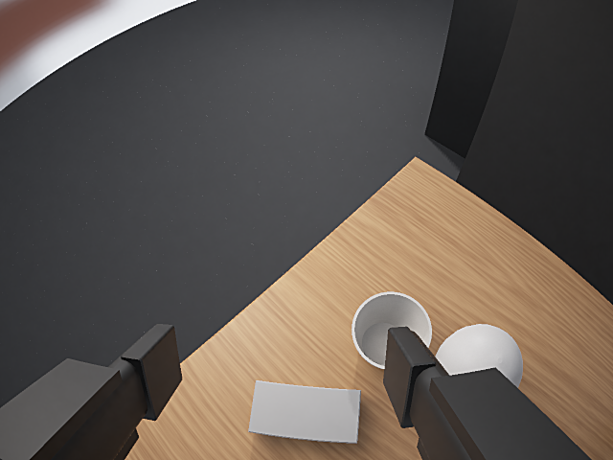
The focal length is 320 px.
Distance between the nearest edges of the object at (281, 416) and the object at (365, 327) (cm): 1.9
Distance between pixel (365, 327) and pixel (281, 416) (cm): 9.3
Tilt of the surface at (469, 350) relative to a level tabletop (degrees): 37
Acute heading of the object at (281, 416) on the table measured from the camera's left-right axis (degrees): 6
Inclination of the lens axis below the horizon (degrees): 56
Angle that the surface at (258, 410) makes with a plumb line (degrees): 89
